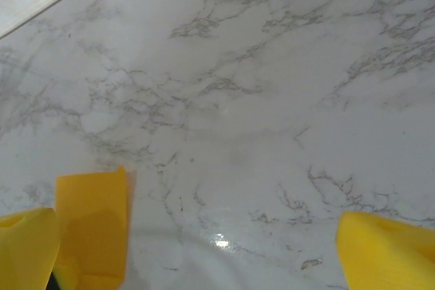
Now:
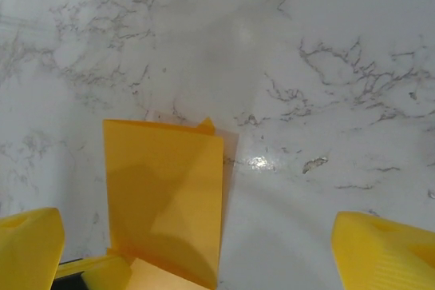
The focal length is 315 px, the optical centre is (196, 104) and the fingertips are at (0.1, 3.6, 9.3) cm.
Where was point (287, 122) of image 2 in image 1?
[292, 226]
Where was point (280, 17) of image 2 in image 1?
[295, 145]
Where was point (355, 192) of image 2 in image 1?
out of view
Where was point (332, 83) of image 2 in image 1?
[330, 203]
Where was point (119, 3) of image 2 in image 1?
[158, 95]
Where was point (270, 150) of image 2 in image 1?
[276, 245]
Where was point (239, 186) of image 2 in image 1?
[247, 271]
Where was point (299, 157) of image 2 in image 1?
[299, 256]
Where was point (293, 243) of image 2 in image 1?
out of view
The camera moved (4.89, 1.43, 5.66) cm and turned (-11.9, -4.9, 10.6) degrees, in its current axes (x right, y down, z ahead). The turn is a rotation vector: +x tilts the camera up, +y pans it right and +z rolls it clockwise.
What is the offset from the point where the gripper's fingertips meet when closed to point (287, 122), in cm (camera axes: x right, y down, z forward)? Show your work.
In image 1: (292, 226)
Lens distortion: small
Without the rotation = (292, 226) rotated by (11.9, 4.9, -10.6) degrees = (331, 137)
Disparity in x = 331 - 287 = 44 px
Pixels from centre = 331 - 196 = 135 px
Depth = (focal length · move right - pixels from centre · move ahead) / disparity = (315 · 4.89 - 135 · 5.66) / 44 = (1540.35 - 764.1) / 44 = 776.25 / 44 = 17.6 cm
Right of the camera = (x - centre x) · depth / focal length = (287 - 196) · 17.6 / 315 = 5.1 cm
Down from the camera = (y - centre y) · depth / focal length = (122 - 104) · 17.6 / 315 = 1.0 cm
From the fingertips = (right, down, depth) - fingertips = (5.1, 1.0, 17.6) - (0.1, 3.6, 9.3) = (5.0, -2.6, 8.3) cm
Between the fingers? no
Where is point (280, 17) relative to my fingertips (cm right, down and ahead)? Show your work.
In image 1: (295, 145)
Lens distortion: small
Without the rotation = (295, 145) rotated by (11.9, 4.9, -10.6) degrees = (325, 58)
Disparity in x = 325 - 280 = 45 px
Pixels from centre = 325 - 196 = 129 px
Depth = (focal length · move right - pixels from centre · move ahead) / disparity = (315 · 4.89 - 129 · 5.66) / 45 = (1540.35 - 730.14) / 45 = 810.21 / 45 = 18.0 cm
Right of the camera = (x - centre x) · depth / focal length = (280 - 196) · 18.0 / 315 = 4.8 cm
Down from the camera = (y - centre y) · depth / focal length = (17 - 104) · 18.0 / 315 = -5.0 cm
From the fingertips = (right, down, depth) - fingertips = (4.8, -5.0, 18.0) - (0.1, 3.6, 9.3) = (4.7, -8.6, 8.7) cm
Between the fingers? no
